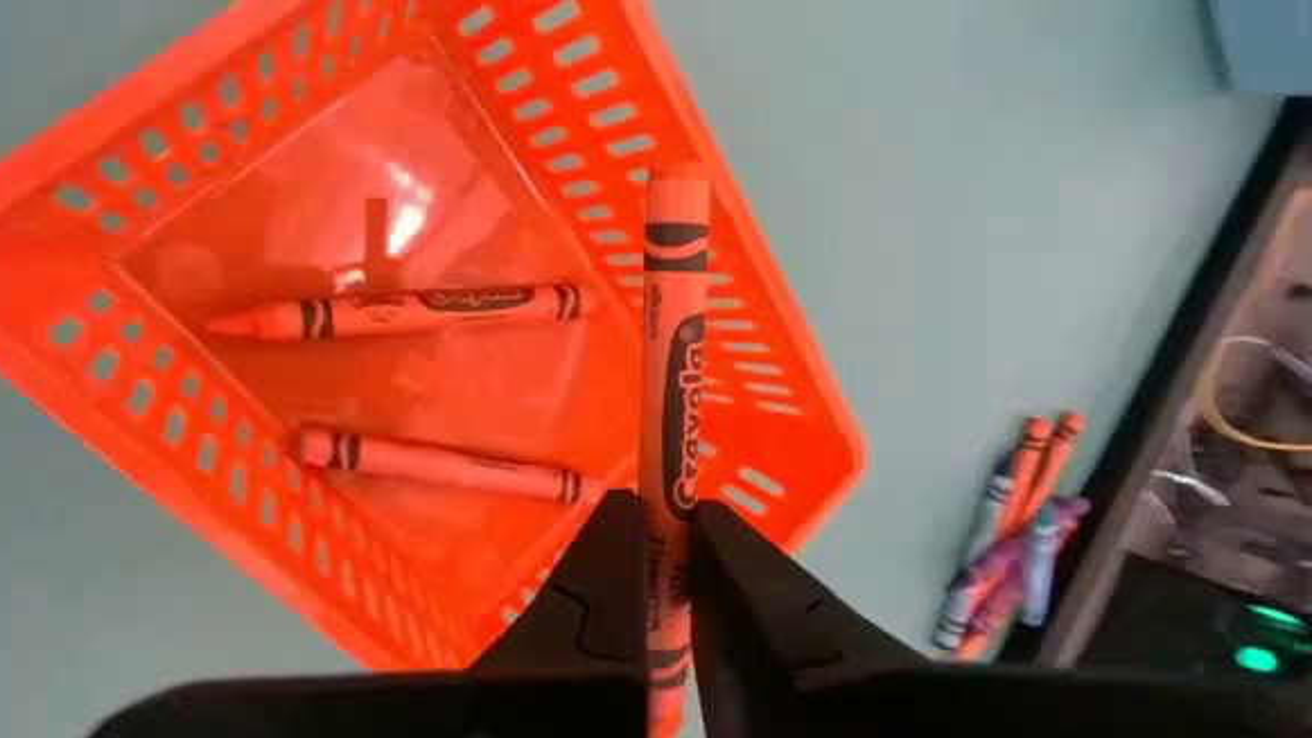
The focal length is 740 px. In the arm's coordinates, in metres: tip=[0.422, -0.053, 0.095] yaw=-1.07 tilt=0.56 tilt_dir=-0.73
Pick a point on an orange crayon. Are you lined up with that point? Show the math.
Orange crayon: at (671, 362)
Where the gripper would land: (451, 425)
Error right in the image ≈ -0.003 m
Error up in the image ≈ 0.027 m
Image right, in the arm's axes = (cos(yaw), sin(yaw)) = (cos(-1.07), sin(-1.07)) = (0.480, -0.877)
Image up, in the arm's axes = (-sin(yaw), cos(yaw)) = (0.877, 0.480)
Move = error right × image right + error up × image up = -0.003 × (0.480, -0.877) + 0.027 × (0.877, 0.480) = (0.022, 0.016) m
Target = tip + move = (0.422, -0.053) + (0.022, 0.016) = (0.444, -0.037) m
Length of the move = √(0.022² + 0.016²) = 0.027 m
Lined up (within 0.02 m)? 0.027 ≥ 0.02, so no
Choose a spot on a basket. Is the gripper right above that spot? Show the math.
Basket: at (93, 339)
Where the gripper would land: (451, 425)
Error right in the image ≈ -0.072 m
Error up in the image ≈ 0.027 m
Image right, in the arm's axes = (cos(yaw), sin(yaw)) = (cos(-1.07), sin(-1.07)) = (0.480, -0.877)
Image up, in the arm's axes = (-sin(yaw), cos(yaw)) = (0.877, 0.480)
Move = error right × image right + error up × image up = -0.072 × (0.480, -0.877) + 0.027 × (0.877, 0.480) = (-0.011, 0.076) m
Target = tip + move = (0.422, -0.053) + (-0.011, 0.076) = (0.411, 0.023) m
Length of the move = √((-0.011)² + 0.076²) = 0.077 m
Lined up (within 0.02 m)? 0.077 ≥ 0.02, so no
